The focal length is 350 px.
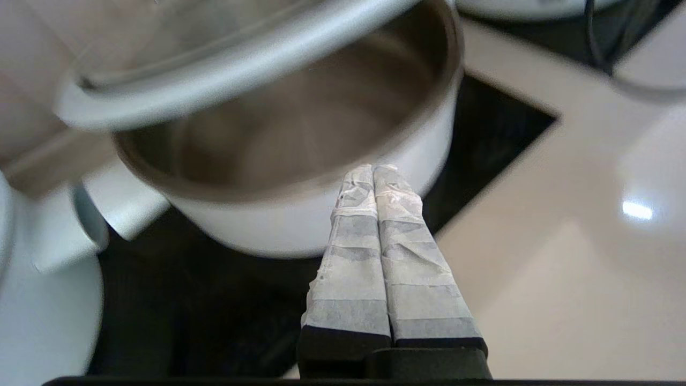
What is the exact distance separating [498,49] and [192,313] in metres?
0.465

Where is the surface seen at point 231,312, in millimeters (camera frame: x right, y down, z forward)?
(-99, 102, 312)

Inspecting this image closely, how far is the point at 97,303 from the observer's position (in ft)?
1.062

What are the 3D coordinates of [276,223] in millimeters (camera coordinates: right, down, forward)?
(-50, 20, 267)

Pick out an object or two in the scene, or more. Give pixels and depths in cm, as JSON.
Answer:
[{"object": "pot", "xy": [300, 123], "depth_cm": 41.6}]

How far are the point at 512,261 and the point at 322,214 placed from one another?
6.67 inches

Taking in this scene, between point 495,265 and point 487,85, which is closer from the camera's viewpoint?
point 495,265

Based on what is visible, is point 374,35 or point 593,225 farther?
point 374,35

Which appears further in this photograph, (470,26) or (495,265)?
(470,26)

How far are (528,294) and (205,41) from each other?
1.401 feet

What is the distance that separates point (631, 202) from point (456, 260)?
164 millimetres

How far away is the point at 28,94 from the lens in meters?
0.429

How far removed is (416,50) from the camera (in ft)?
1.237

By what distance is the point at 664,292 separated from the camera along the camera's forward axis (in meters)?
0.266

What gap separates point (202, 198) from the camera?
0.237 meters

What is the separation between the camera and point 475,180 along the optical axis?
0.348 m

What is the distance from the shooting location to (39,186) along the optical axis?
451 mm

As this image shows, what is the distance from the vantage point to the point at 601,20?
438 mm
